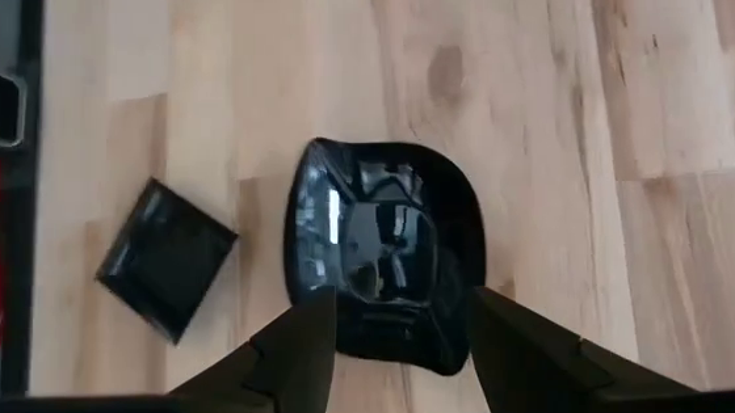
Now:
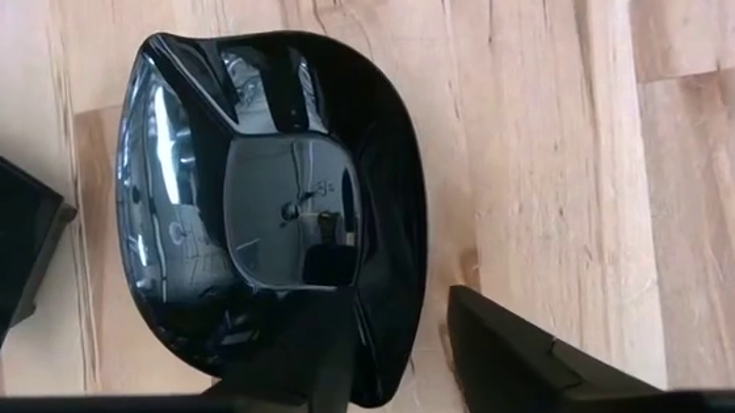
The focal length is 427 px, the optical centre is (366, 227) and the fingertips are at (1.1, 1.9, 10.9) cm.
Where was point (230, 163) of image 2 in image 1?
[352, 217]
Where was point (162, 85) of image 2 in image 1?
[318, 170]
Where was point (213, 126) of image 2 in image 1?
[345, 195]
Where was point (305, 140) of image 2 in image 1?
[402, 206]
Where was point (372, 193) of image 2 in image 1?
[448, 245]
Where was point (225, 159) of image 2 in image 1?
[349, 215]
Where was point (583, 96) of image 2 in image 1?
[582, 187]
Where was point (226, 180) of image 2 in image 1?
[349, 228]
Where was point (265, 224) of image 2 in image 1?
[370, 259]
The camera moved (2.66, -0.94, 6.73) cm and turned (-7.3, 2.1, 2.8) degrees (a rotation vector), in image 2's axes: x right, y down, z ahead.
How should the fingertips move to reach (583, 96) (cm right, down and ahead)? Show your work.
In image 1: (582, 187)
Lens distortion: small
Without the rotation = (582, 187) rotated by (7.3, -2.1, -2.8) degrees = (564, 122)
Parallax in y = 122 - 96 = 26 px
Pixels from centre = 122 - 227 = -105 px
Depth = (focal length · move down - pixels from centre · move ahead) / parallax = (427 · (-0.94) - (-105) · 6.73) / 26 = (-401.38 - (-706.65)) / 26 = 305.27 / 26 = 11.7 cm
Right of the camera = (x - centre x) · depth / focal length = (583 - 366) · 11.7 / 427 = 5.9 cm
Down from the camera = (y - centre y) · depth / focal length = (96 - 227) · 11.7 / 427 = -3.6 cm
Offset = (right, down, depth) - fingertips = (5.9, -3.6, 11.7) - (1.1, 1.9, 10.9) = (4.8, -5.5, 0.8) cm
If I closed now, would that point be between the fingertips? no
